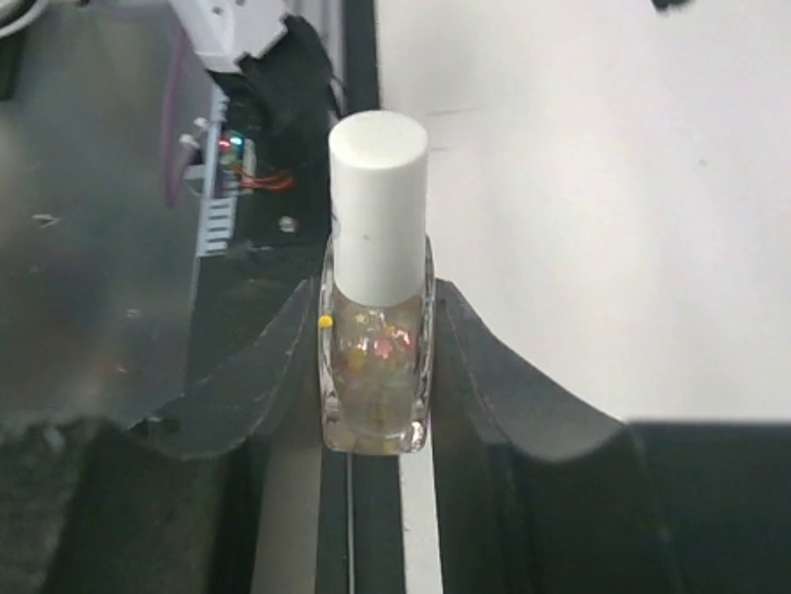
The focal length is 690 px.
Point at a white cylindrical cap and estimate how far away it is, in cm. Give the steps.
Position in the image: (377, 148)
Endpoints: (378, 111), (378, 306)
Size in the image = 306 - 111 = 195 px
Physical size ≈ 3.3 cm
Depth = focal length · physical size / size in the image = 690 · 3.3 / 195 = 11.7 cm
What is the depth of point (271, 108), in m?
0.509
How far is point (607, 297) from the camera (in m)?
0.529
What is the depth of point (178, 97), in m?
0.690
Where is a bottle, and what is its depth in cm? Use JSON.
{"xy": [377, 278], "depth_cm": 11.7}
